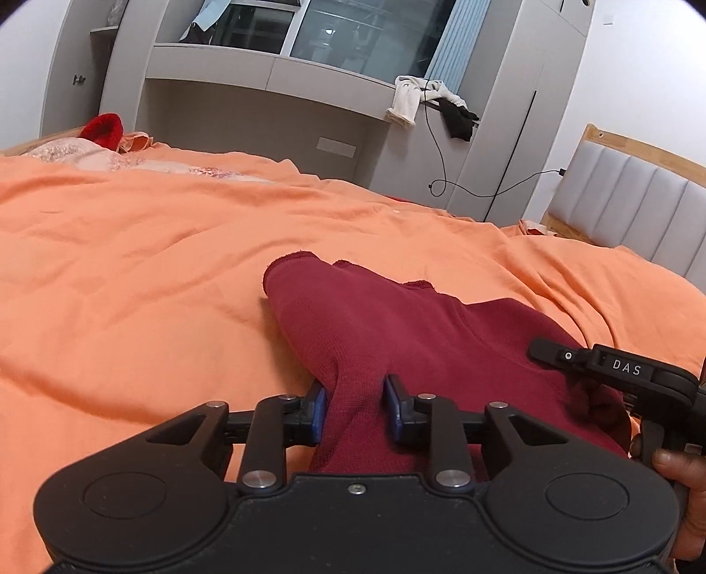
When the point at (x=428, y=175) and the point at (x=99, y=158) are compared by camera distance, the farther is the point at (x=428, y=175).
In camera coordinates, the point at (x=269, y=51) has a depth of 180.0 centimeters.
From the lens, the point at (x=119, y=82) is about 112.1 centimeters away.
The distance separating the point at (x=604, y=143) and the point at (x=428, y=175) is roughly 100.5 centimeters.
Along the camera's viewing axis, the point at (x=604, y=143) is 109.6 centimeters out.
